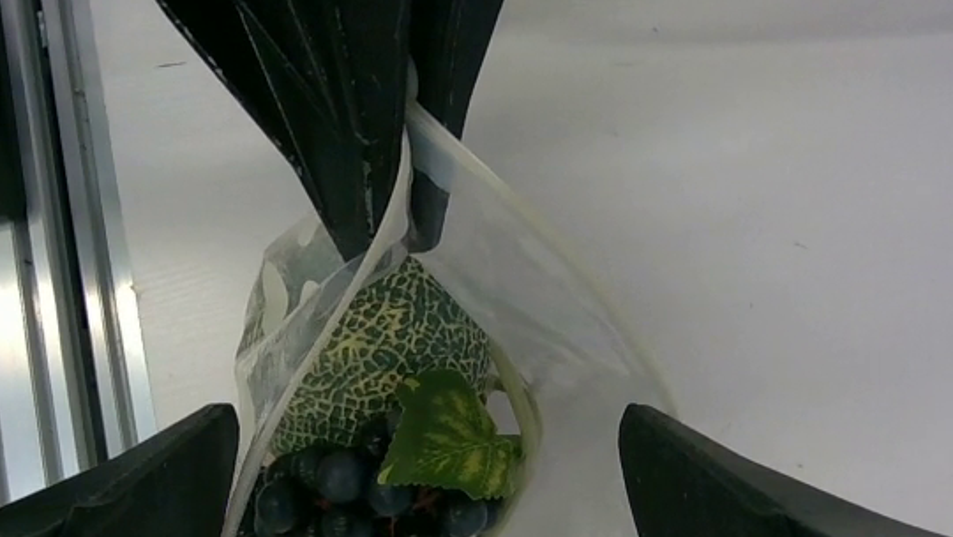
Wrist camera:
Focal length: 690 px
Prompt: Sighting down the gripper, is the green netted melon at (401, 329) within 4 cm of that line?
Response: Nope.

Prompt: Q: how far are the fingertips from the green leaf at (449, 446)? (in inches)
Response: 3.2 in.

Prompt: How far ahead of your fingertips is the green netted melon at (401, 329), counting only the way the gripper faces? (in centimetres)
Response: 7.7 cm.

